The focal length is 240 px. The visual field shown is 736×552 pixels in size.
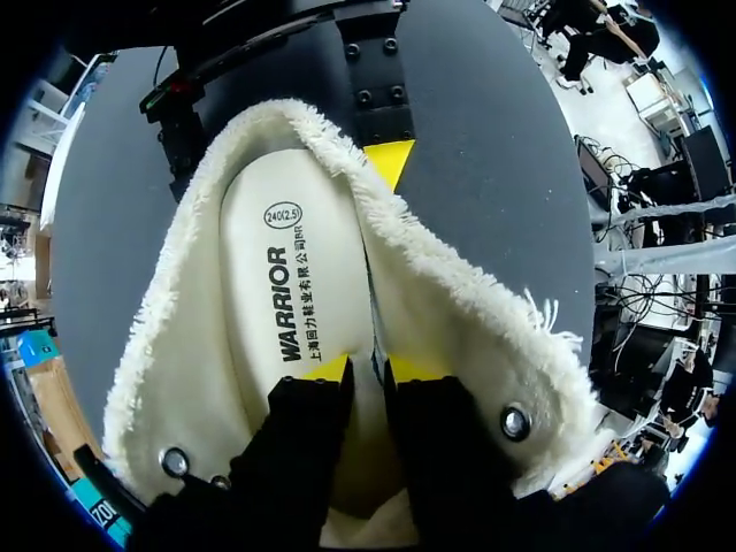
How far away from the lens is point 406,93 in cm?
7.1

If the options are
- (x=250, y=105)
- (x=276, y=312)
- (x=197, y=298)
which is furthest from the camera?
(x=250, y=105)

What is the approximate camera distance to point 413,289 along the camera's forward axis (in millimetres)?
75

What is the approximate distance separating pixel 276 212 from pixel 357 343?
0.063 metres

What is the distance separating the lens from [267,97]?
0.396ft

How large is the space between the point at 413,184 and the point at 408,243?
68 mm

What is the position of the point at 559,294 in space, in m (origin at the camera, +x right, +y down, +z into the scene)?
(0.126, 0.017, 0.126)

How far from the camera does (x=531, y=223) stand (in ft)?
0.411

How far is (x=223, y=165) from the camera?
7.6 cm

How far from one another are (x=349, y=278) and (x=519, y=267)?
10.1 centimetres

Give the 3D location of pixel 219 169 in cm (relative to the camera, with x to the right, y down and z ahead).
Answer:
(-5.9, -3.9, 7.5)

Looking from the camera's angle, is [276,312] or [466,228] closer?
[276,312]

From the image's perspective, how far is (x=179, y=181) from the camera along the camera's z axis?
8.7 centimetres

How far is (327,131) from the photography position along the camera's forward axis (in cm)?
7.5

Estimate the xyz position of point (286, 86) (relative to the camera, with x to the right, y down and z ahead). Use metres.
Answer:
(-0.055, -0.122, 0.121)

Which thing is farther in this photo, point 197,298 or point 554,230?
point 554,230

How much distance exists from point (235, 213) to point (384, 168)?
65 mm

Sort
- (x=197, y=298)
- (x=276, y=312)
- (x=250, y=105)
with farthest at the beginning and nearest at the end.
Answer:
(x=250, y=105) > (x=276, y=312) > (x=197, y=298)

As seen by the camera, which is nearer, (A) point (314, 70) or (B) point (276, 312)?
(B) point (276, 312)

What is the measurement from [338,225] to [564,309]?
0.155 meters

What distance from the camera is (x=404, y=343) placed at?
0.089 m

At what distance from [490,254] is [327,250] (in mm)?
89

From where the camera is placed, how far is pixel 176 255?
6.1 centimetres
